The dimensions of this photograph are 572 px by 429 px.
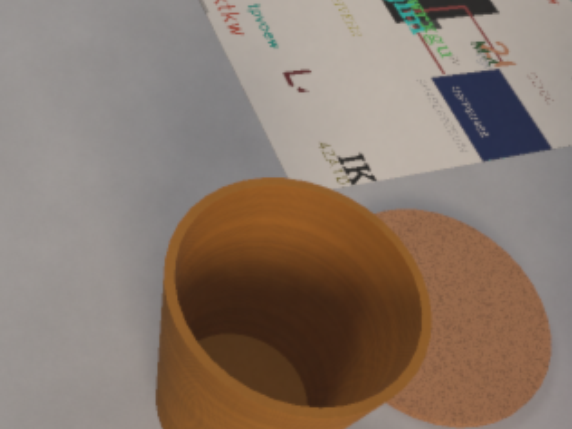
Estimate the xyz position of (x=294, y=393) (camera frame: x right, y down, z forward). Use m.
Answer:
(0.003, 0.062, 0.338)

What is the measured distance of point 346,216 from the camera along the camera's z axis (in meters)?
0.30

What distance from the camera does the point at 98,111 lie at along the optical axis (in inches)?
15.42

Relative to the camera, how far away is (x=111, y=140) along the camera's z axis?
15.16 inches

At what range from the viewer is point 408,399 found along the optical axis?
0.35 m

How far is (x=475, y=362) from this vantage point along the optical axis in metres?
0.37

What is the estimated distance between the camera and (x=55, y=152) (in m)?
0.37

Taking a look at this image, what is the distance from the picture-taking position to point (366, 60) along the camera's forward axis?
45.7 cm

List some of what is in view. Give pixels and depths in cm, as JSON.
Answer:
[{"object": "coaster", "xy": [471, 324], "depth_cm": 37.8}, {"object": "cup", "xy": [281, 324], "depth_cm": 33.8}]

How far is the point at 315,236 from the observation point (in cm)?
31.0

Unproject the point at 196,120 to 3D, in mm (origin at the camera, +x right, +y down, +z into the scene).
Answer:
(-37, -39, 404)
